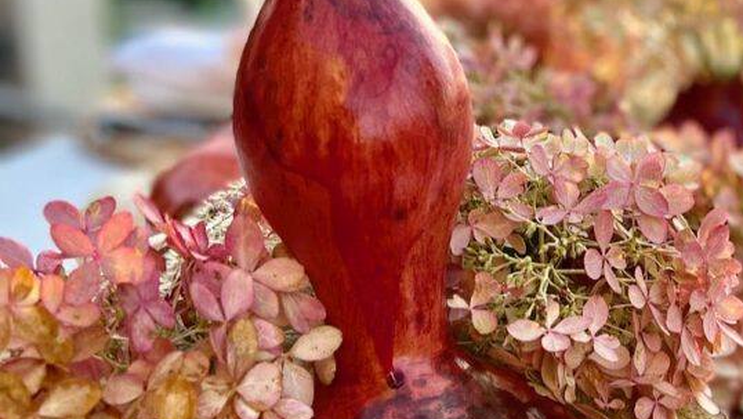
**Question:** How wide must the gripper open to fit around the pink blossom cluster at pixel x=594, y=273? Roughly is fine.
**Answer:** roughly 11 centimetres

